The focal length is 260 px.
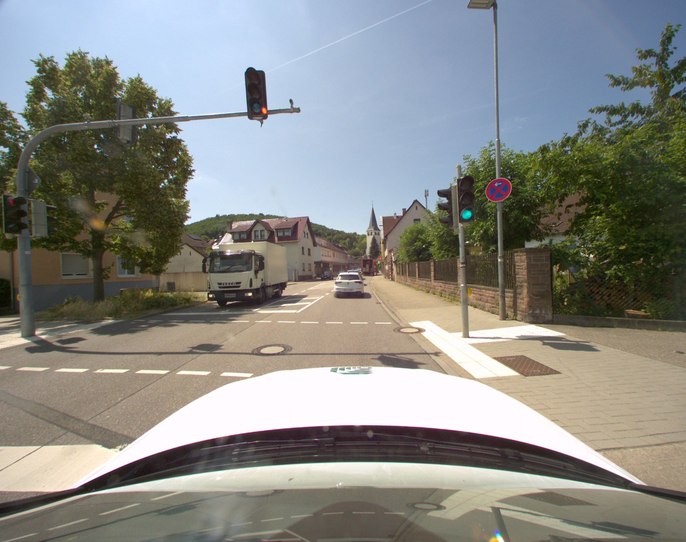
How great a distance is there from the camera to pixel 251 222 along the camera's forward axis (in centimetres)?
4988

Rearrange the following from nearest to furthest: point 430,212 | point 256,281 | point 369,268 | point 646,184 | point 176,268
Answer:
point 646,184
point 256,281
point 430,212
point 176,268
point 369,268

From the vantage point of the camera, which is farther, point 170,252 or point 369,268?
point 369,268

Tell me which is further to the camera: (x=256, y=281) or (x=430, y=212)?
(x=430, y=212)

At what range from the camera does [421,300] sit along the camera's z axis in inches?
452

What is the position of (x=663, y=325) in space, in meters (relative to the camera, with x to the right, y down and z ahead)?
(6.36, 1.11, 5.18)

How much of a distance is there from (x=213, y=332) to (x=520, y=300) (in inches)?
306

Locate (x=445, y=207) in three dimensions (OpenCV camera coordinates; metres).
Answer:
(2.14, -1.34, 5.63)

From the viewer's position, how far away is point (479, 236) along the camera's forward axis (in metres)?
9.27

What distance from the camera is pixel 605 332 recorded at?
5123mm

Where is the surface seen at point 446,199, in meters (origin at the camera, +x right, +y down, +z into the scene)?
(2.23, -1.57, 5.81)

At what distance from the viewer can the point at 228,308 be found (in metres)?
11.0

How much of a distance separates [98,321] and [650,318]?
14997mm

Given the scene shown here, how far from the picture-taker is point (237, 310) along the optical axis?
34.1 ft

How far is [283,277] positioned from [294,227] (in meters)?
32.2

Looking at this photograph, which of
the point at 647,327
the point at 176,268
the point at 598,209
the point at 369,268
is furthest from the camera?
the point at 369,268

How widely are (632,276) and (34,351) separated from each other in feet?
44.5

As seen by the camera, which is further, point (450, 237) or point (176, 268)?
point (176, 268)

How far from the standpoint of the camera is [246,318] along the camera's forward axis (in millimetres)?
8382

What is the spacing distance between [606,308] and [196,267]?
37123mm

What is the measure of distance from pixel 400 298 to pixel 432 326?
5981 millimetres

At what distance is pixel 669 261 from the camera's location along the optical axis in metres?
5.38

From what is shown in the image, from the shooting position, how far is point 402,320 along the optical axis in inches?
302
